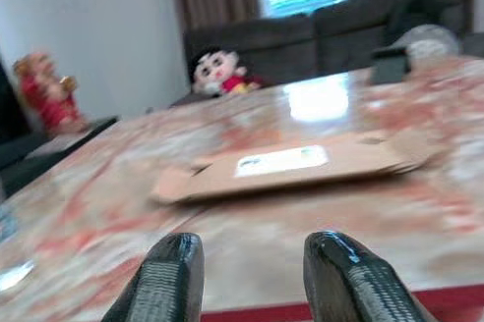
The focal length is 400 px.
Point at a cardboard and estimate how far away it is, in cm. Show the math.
Location: (361, 153)
Edges: (158, 182), (430, 145)
Size in the image = sqrt((430 - 158)^2 + (182 - 145)^2) = 275 px
Real size: about 31.8 cm
Depth = focal length * real size / size in the image = 400 * 31.8 / 275 = 46.3 cm
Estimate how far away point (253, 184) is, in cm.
41.2
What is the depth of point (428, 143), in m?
0.450
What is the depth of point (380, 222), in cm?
32.6
